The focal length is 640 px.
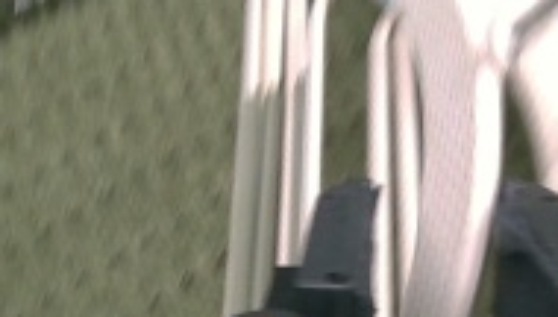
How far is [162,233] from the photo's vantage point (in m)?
0.234

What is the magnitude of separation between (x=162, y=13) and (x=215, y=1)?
0.024m

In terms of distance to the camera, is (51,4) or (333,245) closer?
(333,245)

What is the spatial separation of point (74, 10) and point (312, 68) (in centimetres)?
11.8

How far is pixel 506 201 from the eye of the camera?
0.327 ft

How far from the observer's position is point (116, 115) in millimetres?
267

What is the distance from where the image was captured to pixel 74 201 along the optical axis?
9.83 inches

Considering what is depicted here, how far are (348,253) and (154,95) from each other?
198 millimetres

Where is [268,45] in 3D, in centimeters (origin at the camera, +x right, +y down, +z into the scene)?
(-0.3, -4.6, 26.6)

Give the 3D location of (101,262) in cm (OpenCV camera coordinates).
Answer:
(-6.1, 3.7, 23.3)

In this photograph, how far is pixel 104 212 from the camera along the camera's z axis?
24.4 centimetres

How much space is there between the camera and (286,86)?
0.252 metres

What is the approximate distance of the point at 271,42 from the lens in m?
0.267

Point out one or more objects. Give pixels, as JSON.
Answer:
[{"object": "white hanger", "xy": [439, 209]}]

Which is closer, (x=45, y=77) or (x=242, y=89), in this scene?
(x=242, y=89)

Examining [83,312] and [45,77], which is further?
[45,77]

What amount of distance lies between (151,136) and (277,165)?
54 mm

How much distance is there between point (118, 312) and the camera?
221mm
